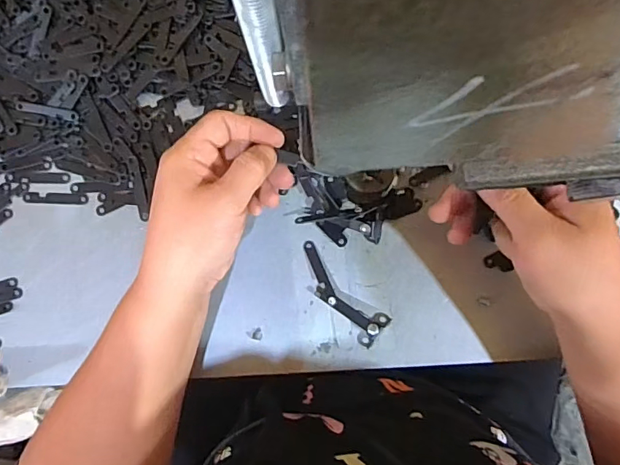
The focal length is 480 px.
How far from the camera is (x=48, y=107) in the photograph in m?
0.376

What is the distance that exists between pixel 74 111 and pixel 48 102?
0.021m

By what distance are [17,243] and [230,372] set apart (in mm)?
199

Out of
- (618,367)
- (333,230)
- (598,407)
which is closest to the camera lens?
(618,367)

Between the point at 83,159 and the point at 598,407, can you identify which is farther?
the point at 83,159

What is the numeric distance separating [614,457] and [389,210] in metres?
0.221

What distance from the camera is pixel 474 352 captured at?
1.195 ft

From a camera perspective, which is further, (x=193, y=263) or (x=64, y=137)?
(x=64, y=137)

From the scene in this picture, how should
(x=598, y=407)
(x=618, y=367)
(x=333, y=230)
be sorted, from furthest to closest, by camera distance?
1. (x=333, y=230)
2. (x=598, y=407)
3. (x=618, y=367)

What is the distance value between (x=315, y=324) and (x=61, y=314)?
0.201m

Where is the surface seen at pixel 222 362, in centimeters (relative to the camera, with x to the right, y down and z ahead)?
(-6.8, 10.1, 37.0)

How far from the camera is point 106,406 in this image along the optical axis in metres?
0.289

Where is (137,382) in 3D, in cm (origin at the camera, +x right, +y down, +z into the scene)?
(-10.5, 9.1, 29.0)

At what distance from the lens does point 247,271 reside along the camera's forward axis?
1.225ft

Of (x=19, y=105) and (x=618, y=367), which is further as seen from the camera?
(x=19, y=105)

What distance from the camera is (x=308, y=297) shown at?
14.61 inches

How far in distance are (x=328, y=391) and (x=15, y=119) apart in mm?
375

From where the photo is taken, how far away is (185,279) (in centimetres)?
28.2

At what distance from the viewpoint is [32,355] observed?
0.375 m

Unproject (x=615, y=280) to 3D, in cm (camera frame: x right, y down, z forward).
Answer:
(16.5, 2.6, 25.8)

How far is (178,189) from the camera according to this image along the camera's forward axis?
11.07 inches

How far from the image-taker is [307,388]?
50.0cm

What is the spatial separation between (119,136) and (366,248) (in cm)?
21.2
